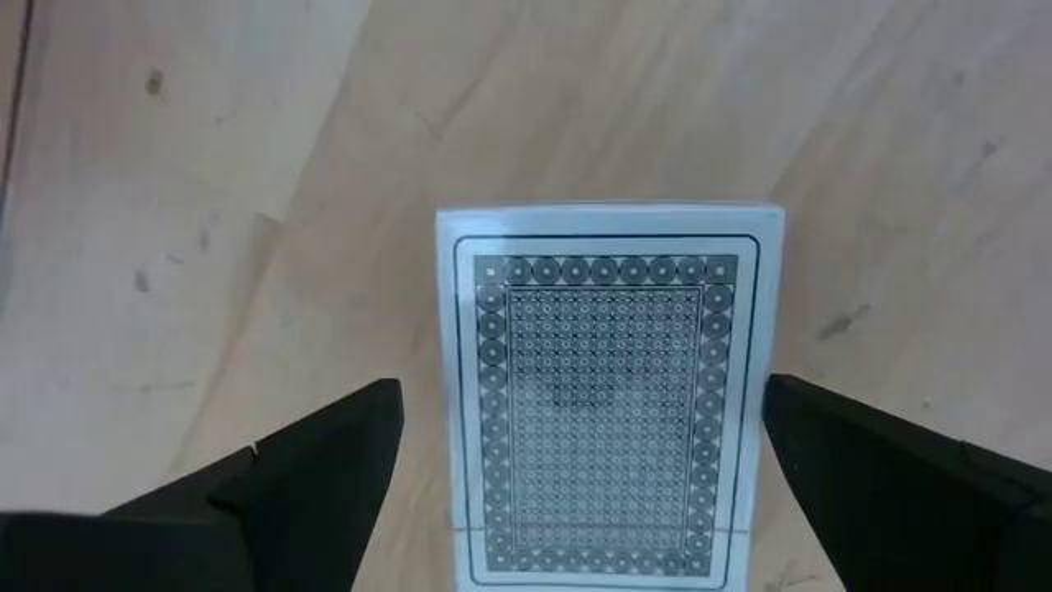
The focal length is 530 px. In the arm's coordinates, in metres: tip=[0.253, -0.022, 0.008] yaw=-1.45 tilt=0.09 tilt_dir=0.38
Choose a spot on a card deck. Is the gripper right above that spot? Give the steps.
Card deck: at (612, 392)
Going straight down, the gripper lands at: (579, 392)
Offset right in the picture ≈ 0.007 m
Offset up in the picture ≈ 0.000 m
Picture right, in the arm's axes = (cos(yaw), sin(yaw)) = (cos(-1.45), sin(-1.45)) = (0.121, -0.993)
Picture up, in the arm's axes = (-sin(yaw), cos(yaw)) = (0.993, 0.121)
Move = offset right × picture right + offset up × picture up = 0.007 × (0.121, -0.993) + 0.000 × (0.993, 0.121) = (0.001, -0.007) m
Goal = tip + move = (0.253, -0.022) + (0.001, -0.007) = (0.254, -0.029) m
Distance to move = √(0.001² + (-0.007)²) = 0.007 m
Lined up (within 0.02 m)? 0.007 < 0.02, so yes
